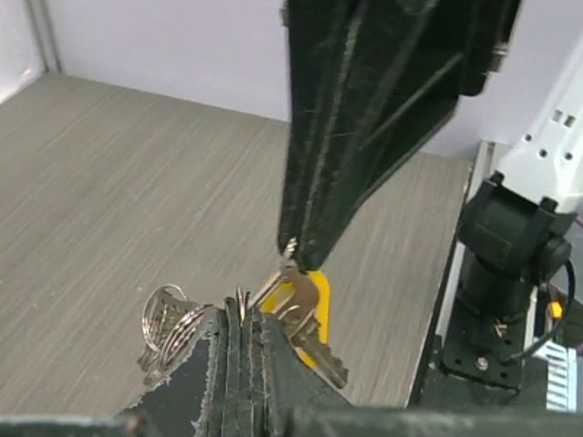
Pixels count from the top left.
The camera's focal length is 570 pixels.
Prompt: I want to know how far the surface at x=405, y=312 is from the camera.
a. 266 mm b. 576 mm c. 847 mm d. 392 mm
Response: b

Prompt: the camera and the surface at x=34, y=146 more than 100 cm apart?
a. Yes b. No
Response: b

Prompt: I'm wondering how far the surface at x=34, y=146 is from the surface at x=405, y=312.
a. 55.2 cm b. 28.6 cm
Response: a

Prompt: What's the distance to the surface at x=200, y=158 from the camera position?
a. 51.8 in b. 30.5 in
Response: b

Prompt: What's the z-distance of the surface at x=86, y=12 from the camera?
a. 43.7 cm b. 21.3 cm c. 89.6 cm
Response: c

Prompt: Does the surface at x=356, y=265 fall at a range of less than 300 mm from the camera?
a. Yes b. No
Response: b

